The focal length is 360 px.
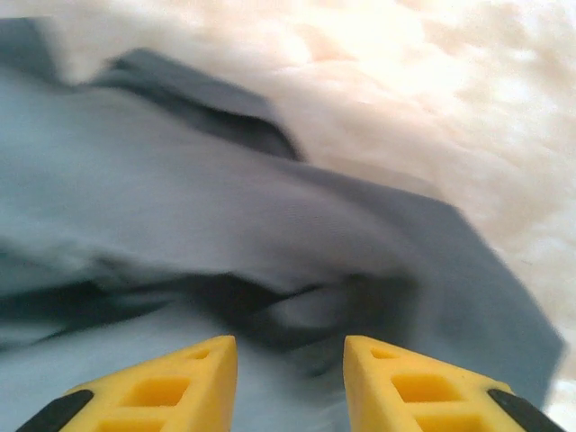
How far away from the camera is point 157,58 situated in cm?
26.0

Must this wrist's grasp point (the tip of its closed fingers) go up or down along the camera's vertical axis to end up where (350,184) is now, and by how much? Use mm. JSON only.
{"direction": "up", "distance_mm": 57}

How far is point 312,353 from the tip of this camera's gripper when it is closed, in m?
0.105

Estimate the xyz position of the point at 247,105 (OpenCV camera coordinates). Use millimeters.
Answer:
(-28, -78, 242)

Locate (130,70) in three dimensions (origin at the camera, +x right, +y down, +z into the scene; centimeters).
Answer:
(-11.5, -10.8, 25.4)

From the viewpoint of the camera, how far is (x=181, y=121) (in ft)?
0.783

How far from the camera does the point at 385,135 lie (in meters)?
0.240

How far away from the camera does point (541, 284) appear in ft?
0.697

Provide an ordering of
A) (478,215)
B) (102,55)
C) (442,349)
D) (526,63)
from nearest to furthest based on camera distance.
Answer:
(442,349) → (478,215) → (526,63) → (102,55)

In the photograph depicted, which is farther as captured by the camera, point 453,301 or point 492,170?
point 492,170

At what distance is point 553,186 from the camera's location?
226 mm

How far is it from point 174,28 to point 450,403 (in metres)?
0.298

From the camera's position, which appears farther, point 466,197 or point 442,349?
point 466,197

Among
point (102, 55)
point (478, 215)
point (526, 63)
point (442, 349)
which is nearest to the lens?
point (442, 349)

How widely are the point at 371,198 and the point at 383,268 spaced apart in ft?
0.135

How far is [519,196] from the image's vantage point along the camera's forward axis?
226 mm

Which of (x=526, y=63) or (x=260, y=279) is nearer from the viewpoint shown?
(x=260, y=279)

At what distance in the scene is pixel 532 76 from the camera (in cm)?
24.4

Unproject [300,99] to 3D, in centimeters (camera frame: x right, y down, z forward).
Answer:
(0.8, -8.5, 25.0)

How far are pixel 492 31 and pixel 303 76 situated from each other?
0.141 metres

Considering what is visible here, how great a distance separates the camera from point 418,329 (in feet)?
0.630

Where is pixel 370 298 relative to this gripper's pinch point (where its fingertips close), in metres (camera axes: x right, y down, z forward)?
(0.045, 0.008, 0.104)

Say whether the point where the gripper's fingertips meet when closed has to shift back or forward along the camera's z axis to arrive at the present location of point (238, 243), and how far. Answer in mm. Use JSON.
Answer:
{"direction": "forward", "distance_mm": 101}

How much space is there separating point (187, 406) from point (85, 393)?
0.020m

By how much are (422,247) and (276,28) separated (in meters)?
0.192

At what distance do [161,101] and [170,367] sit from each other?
21.9 centimetres

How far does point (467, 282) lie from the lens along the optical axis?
7.79 inches
